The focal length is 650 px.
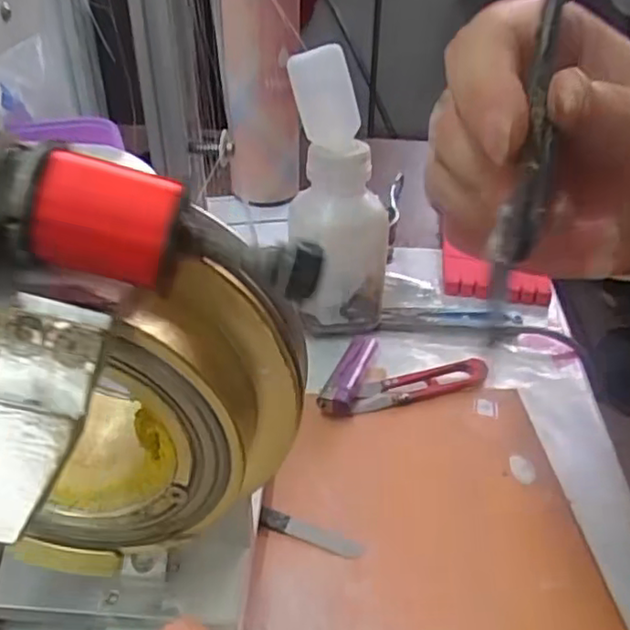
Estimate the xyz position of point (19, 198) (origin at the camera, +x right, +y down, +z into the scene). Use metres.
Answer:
(-0.058, -0.023, 0.128)

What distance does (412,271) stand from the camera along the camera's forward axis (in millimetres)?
522

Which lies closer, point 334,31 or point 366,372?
point 366,372

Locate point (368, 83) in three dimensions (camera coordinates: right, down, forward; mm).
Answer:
(166, -717, 2008)

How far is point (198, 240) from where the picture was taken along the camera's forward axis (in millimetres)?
143

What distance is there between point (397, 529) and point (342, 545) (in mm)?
30

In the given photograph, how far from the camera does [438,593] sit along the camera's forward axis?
29.8 cm

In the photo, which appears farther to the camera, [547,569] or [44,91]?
[44,91]

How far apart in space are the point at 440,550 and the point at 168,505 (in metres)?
0.18

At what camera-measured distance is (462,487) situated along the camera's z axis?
34.6 centimetres

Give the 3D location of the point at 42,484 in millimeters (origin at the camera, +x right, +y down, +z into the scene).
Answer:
(-54, 34, 128)

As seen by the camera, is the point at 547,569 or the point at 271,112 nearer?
the point at 547,569

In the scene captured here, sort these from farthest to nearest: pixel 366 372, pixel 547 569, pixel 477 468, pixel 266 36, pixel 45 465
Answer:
pixel 266 36
pixel 366 372
pixel 477 468
pixel 547 569
pixel 45 465

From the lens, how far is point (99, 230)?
0.443 feet

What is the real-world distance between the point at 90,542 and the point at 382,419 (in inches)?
8.43

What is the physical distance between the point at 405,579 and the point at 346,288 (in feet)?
0.62

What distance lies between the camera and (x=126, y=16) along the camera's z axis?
0.30 meters

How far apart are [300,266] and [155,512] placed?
0.310 feet

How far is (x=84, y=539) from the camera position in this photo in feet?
0.66

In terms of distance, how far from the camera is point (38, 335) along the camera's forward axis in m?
0.13

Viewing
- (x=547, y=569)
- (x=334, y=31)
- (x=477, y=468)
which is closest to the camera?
(x=547, y=569)

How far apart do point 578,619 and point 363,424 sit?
0.15 meters

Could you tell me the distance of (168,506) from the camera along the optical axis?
187 millimetres
